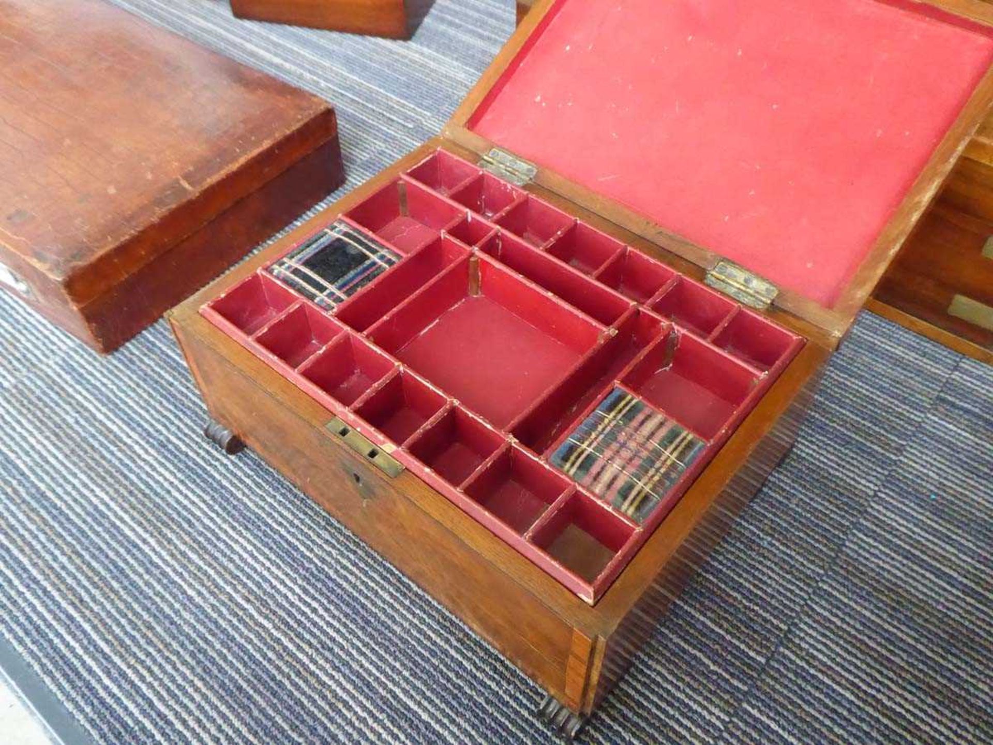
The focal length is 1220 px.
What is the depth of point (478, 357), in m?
0.636
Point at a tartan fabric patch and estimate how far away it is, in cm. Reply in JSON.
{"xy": [629, 454], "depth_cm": 56.7}
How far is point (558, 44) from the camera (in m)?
0.703
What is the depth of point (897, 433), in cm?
73.0
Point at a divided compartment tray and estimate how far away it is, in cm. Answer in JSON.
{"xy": [513, 359], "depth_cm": 63.6}
